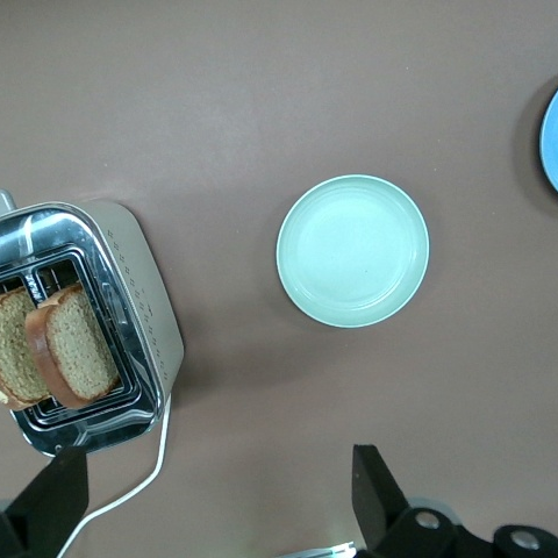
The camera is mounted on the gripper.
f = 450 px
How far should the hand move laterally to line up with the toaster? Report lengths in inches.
Something like 7.1 inches left.

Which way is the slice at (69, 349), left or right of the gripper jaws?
It's left for the slice at (69, 349).

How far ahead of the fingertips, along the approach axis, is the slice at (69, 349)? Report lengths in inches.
9.4 inches more.

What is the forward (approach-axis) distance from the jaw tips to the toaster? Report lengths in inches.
Around 10.0 inches forward.

